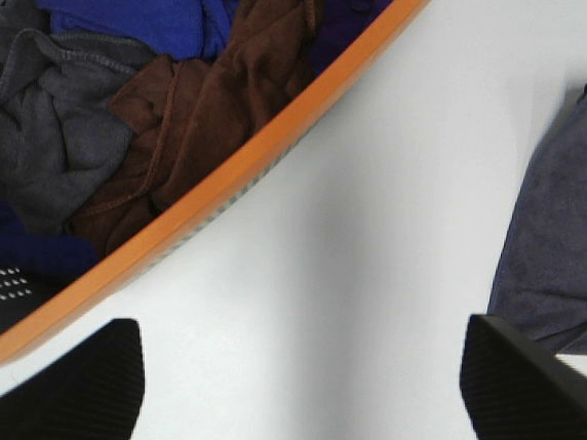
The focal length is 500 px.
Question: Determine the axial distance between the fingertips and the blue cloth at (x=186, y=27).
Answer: 10.4 inches

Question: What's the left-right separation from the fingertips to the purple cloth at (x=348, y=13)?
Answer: 1.6 inches right

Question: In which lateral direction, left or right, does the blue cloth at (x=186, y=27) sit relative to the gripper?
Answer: Left

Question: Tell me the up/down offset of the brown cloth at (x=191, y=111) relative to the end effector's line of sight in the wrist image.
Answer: 0.9 inches up

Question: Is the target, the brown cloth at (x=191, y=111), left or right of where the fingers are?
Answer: Left

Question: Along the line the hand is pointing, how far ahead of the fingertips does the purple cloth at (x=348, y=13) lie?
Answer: 12.5 inches

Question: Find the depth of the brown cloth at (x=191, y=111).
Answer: 12.8 inches

